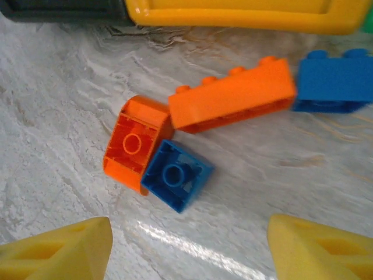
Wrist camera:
The approach-axis offset between the TCP and the upturned orange curved brick seen at (133, 143) is 0.062 meters.
To line up on the long orange brick seen at (233, 102), the camera view shows the gripper should go up.
Lining the jaws up with the upturned orange curved brick seen at (133, 143) requires a translation of 0.036 meters left and 0.008 meters up.
Compared with the fingertips, the small upturned blue brick seen at (176, 175) sits off to the side by 0.008 meters left.
In this image, the long orange brick seen at (233, 102) sits on the gripper's right.
The long orange brick seen at (233, 102) lies ahead of the gripper tips, along the gripper axis, by 0.042 meters.
